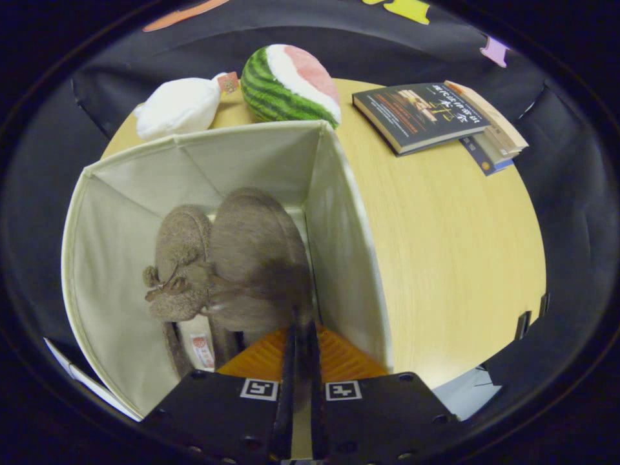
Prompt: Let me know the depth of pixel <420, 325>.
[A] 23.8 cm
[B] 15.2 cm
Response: A

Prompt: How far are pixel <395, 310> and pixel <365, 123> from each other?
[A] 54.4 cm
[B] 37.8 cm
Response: B

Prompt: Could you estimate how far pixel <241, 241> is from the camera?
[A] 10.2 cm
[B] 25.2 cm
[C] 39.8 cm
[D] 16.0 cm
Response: D

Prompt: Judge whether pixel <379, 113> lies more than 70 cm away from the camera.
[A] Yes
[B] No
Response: B

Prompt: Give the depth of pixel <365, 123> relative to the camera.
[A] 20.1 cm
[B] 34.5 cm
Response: B

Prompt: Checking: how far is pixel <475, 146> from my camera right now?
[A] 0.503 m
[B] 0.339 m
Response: B

